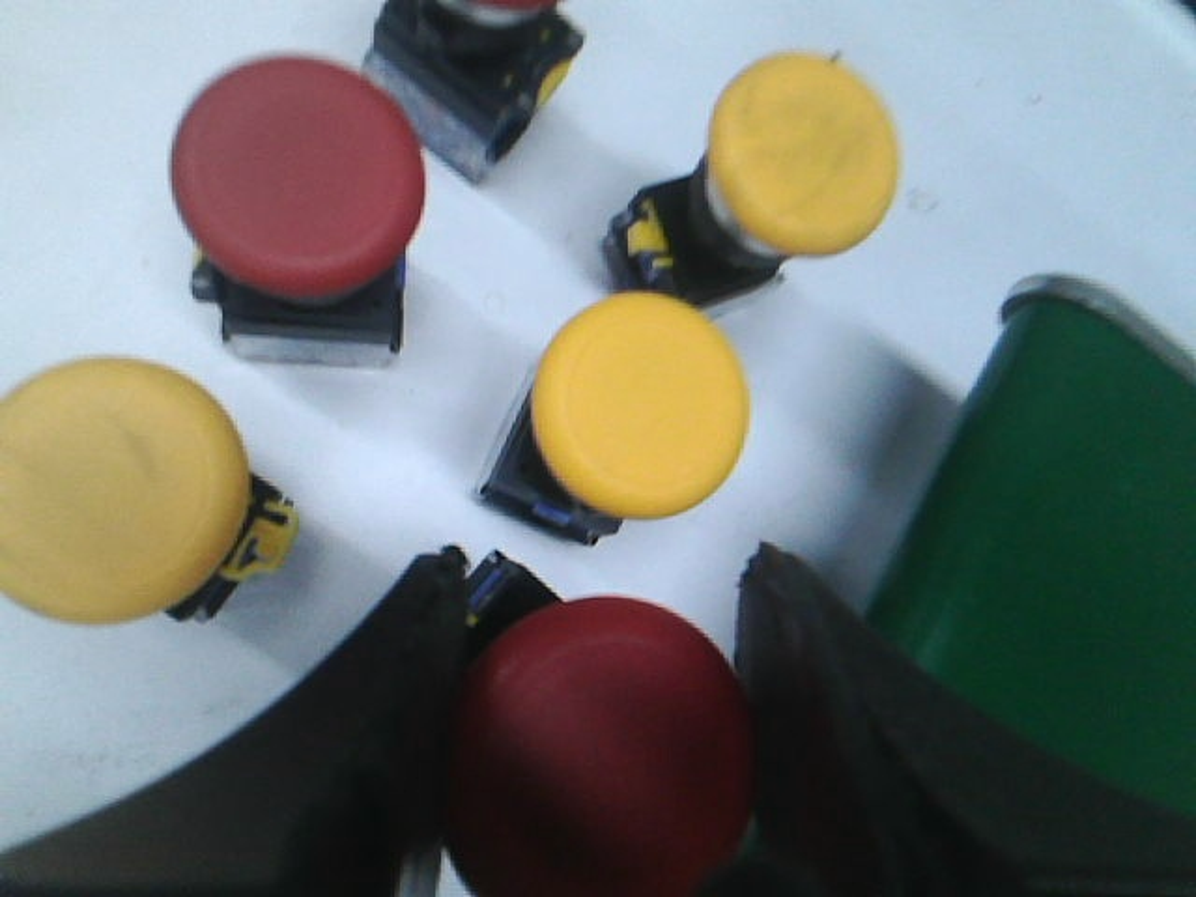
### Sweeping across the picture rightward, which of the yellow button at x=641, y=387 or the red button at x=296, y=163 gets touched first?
the red button

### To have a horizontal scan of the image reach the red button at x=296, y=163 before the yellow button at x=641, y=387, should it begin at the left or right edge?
left

